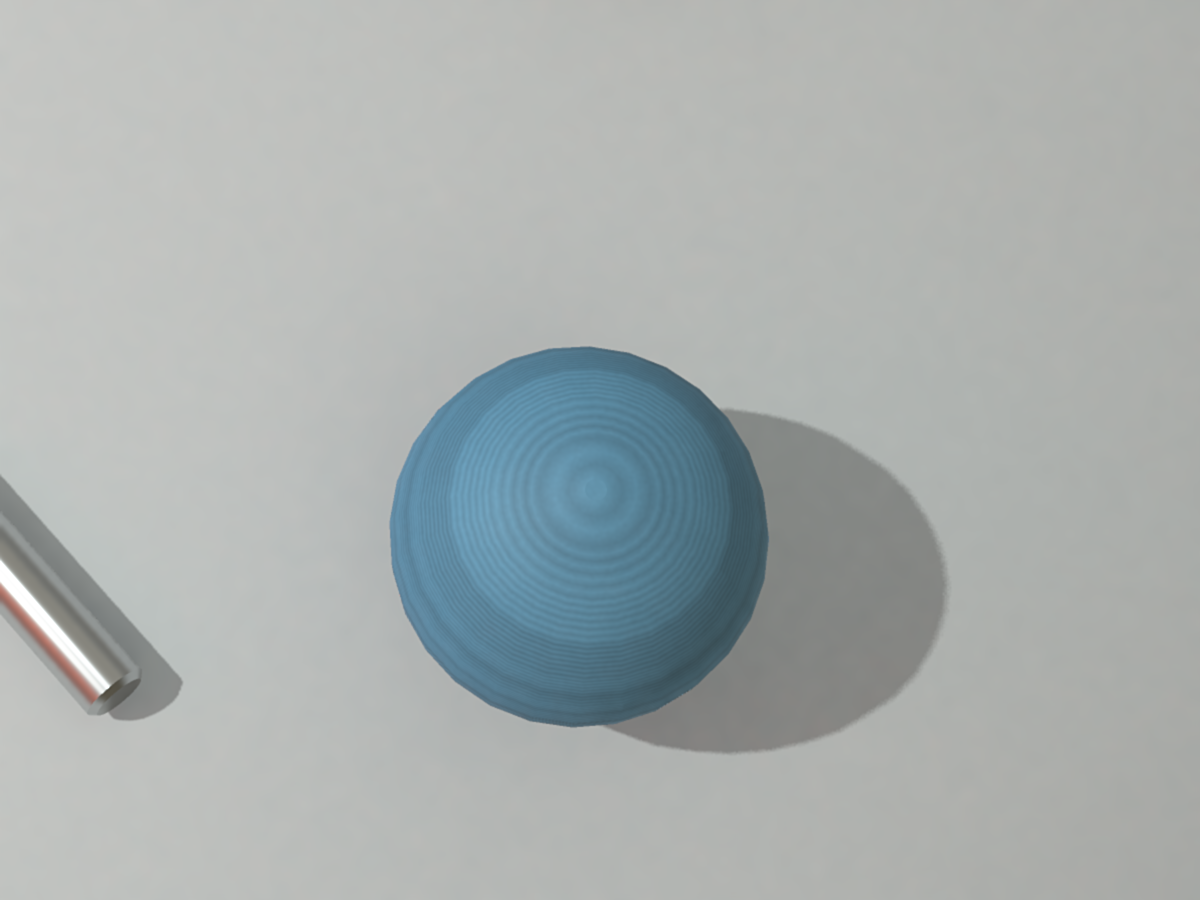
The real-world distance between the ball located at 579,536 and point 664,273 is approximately 8 centimetres.
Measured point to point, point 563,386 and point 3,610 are 10 centimetres apart.
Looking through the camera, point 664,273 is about 28 centimetres away.
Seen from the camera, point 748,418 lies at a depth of 28 centimetres.
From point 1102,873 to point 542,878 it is 9 centimetres.
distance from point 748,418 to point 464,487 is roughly 8 centimetres
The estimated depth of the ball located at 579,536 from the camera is 21 centimetres.
